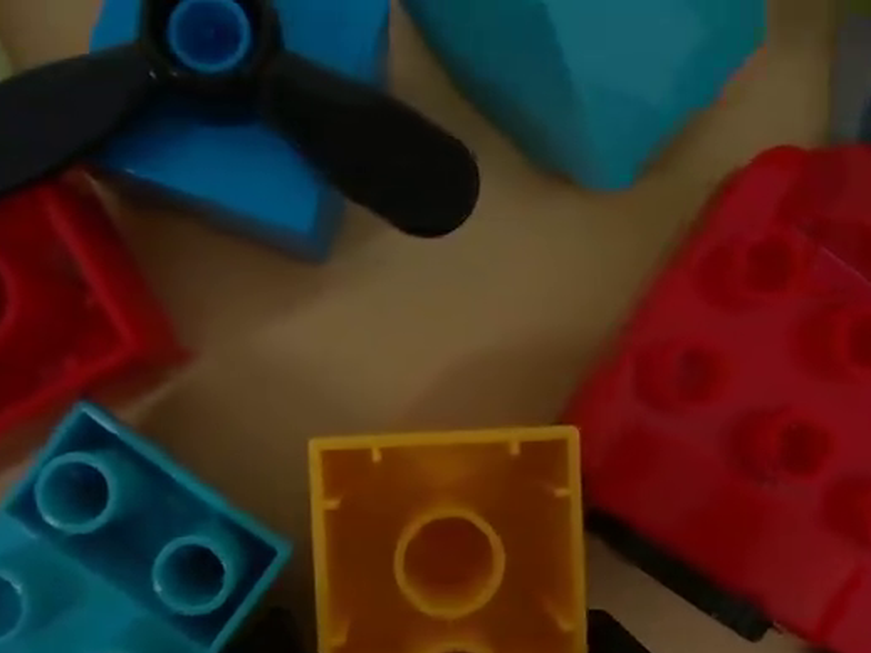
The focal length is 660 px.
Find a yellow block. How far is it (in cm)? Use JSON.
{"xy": [450, 487], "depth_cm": 8.2}
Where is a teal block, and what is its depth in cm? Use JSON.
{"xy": [74, 588], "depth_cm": 7.8}
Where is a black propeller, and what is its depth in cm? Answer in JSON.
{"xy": [370, 141], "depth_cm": 7.5}
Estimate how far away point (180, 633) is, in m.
0.08
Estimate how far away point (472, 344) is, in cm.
10.2
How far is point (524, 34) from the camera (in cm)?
7.9
